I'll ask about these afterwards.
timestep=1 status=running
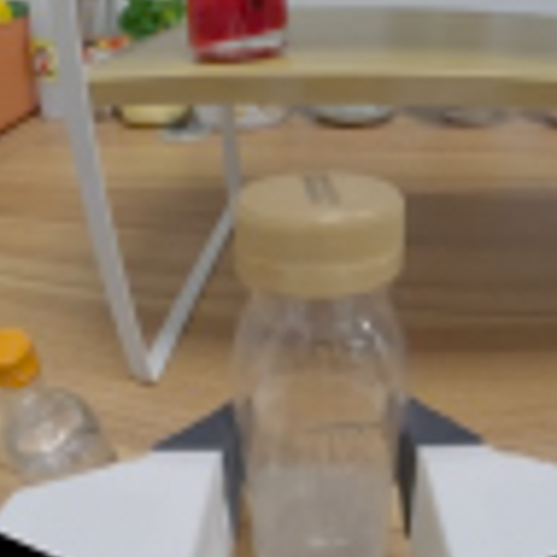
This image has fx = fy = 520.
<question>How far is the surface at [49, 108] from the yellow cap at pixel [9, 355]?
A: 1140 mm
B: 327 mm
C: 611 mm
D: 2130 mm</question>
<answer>C</answer>
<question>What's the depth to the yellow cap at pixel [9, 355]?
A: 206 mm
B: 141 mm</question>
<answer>B</answer>
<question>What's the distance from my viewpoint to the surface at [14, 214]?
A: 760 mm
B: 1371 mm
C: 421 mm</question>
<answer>C</answer>
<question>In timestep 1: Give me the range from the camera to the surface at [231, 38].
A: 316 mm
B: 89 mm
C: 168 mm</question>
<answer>C</answer>
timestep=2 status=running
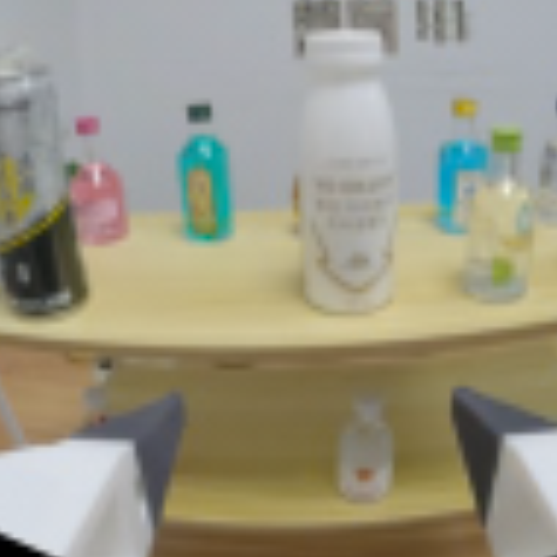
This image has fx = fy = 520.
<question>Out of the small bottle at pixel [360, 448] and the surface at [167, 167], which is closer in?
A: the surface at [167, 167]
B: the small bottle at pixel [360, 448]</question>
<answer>B</answer>
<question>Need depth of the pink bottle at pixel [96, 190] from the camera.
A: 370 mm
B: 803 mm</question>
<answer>A</answer>
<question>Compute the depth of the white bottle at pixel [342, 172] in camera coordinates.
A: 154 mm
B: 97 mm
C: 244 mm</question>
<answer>C</answer>
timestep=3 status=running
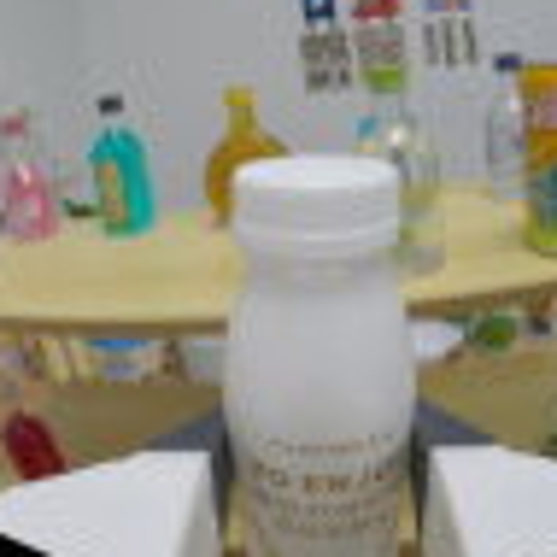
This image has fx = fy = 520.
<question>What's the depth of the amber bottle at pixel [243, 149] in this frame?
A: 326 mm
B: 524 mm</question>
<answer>A</answer>
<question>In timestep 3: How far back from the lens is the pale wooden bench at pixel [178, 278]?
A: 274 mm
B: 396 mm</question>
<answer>A</answer>
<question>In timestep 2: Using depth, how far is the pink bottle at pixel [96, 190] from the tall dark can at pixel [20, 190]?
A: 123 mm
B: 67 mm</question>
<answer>A</answer>
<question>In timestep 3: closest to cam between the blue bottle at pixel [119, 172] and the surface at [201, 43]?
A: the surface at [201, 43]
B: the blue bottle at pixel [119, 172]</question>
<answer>B</answer>
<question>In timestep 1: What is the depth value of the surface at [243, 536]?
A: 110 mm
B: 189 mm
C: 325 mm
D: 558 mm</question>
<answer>B</answer>
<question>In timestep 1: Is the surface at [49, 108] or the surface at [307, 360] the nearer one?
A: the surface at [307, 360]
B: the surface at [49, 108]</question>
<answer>A</answer>
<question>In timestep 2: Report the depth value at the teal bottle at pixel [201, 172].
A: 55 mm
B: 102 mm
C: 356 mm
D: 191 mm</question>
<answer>C</answer>
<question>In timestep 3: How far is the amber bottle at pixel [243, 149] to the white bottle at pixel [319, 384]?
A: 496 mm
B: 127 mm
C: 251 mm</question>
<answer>C</answer>
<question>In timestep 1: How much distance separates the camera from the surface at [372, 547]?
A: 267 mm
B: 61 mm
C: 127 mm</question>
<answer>C</answer>
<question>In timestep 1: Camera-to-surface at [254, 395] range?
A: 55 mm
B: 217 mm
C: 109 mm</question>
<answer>C</answer>
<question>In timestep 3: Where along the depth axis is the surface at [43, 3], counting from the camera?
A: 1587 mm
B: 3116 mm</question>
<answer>A</answer>
